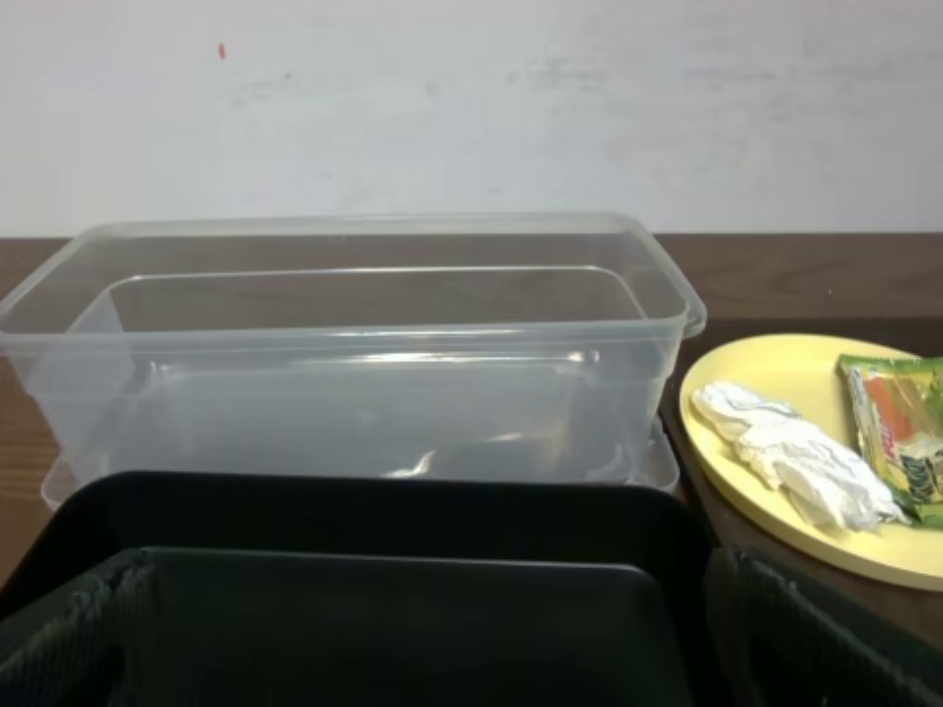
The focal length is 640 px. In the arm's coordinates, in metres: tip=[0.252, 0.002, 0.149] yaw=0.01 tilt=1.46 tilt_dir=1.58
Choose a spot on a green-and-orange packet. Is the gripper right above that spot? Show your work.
Green-and-orange packet: pixel (918, 442)
Spot straight below the gripper: below the picture
Gap right in the picture ~ 0.259 m
Gap up in the picture ~ 0.195 m
Picture right, in the arm's axes = (cos(yaw), sin(yaw)) = (cos(0.01), sin(0.01)) = (1.000, 0.010)
Picture up, in the arm's axes = (-sin(yaw), cos(yaw)) = (-0.010, 1.000)
Move = gap right * picture right + gap up * picture up = 0.259 * (1.000, 0.010) + 0.195 * (-0.010, 1.000) = (0.257, 0.198) m
New position = tip + move = (0.252, 0.002) + (0.257, 0.198) = (0.509, 0.200) m
Distance to move = sqrt(0.257**2 + 0.198**2) = 0.324 m
Lined up (within 0.02 m)? 0.324 >= 0.02, so no
